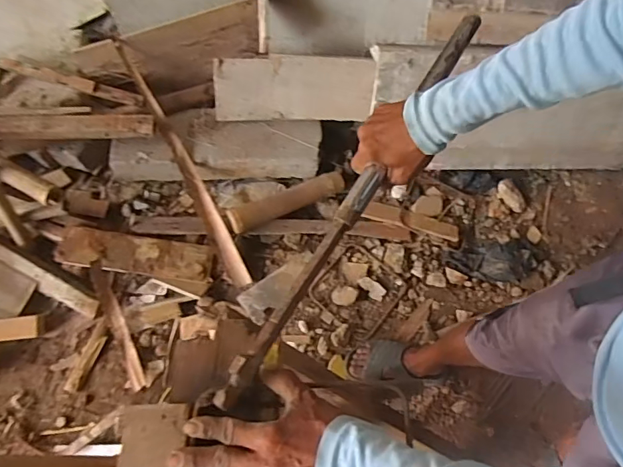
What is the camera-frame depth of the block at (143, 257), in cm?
130.0
